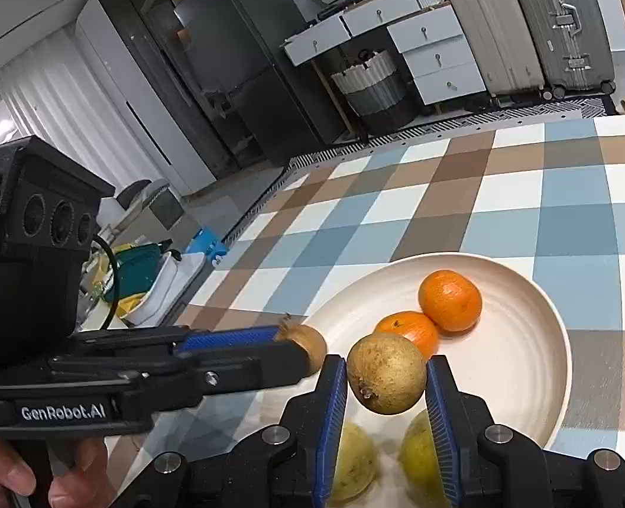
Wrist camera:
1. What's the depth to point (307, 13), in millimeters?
2090 mm
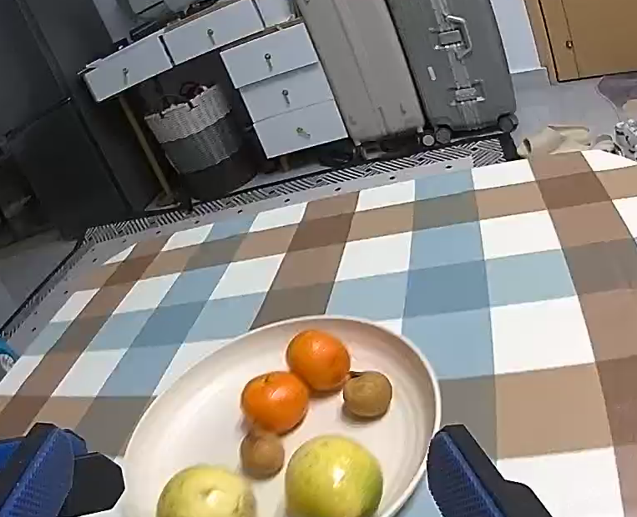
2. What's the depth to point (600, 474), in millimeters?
215 mm
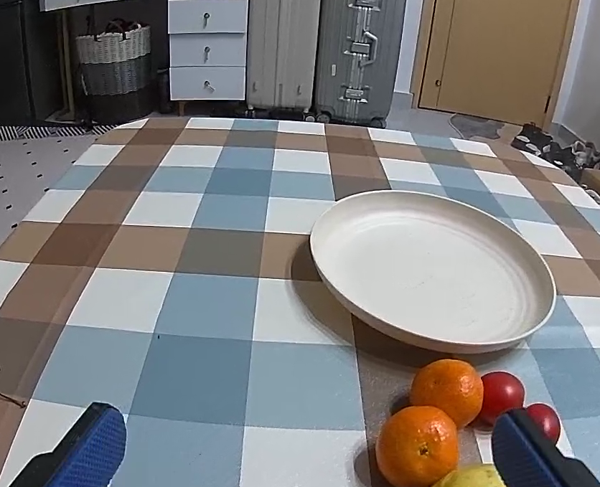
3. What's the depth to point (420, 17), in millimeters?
2084 mm
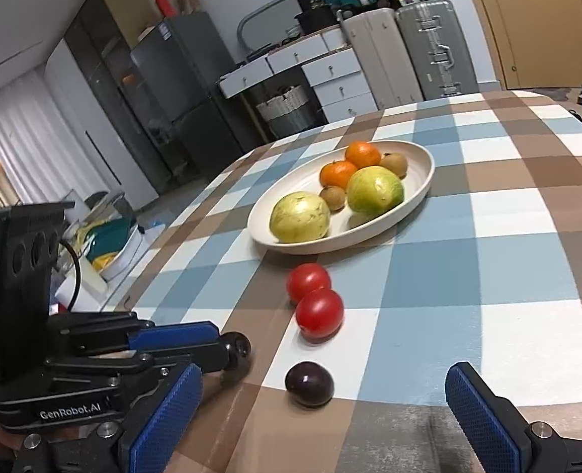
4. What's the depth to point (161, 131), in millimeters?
2640 mm
